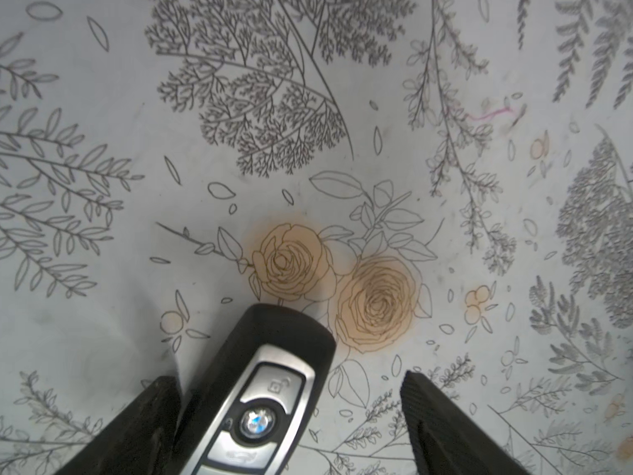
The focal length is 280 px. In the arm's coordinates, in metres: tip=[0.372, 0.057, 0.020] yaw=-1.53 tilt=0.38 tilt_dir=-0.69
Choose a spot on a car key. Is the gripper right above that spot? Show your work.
Car key: pixel (261, 408)
Going straight down, the gripper lands at: (285, 386)
Offset right in the picture ~ -0.010 m
Offset up in the picture ~ 0.002 m
Picture right, in the arm's axes = (cos(yaw), sin(yaw)) = (cos(-1.53), sin(-1.53)) = (0.041, -0.999)
Picture up, in the arm's axes = (-sin(yaw), cos(yaw)) = (0.999, 0.041)
Move = offset right * picture right + offset up * picture up = -0.010 * (0.041, -0.999) + 0.002 * (0.999, 0.041) = (0.002, 0.010) m
Target = tip + move = (0.372, 0.057) + (0.002, 0.010) = (0.374, 0.067) m
Distance to move = sqrt(0.002**2 + 0.010**2) = 0.010 m
Lined up (within 0.02 m)? 0.010 < 0.02, so yes
